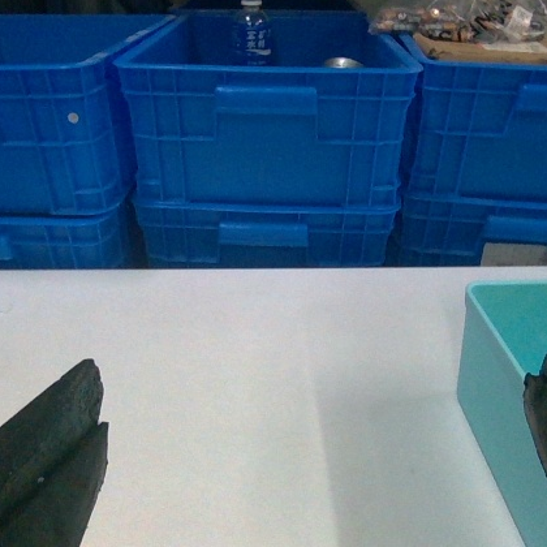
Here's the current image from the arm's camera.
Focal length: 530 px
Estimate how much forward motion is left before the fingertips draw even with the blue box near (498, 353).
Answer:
17.6 centimeters
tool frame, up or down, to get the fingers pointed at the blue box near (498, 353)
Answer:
down
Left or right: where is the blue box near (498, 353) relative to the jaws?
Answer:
right
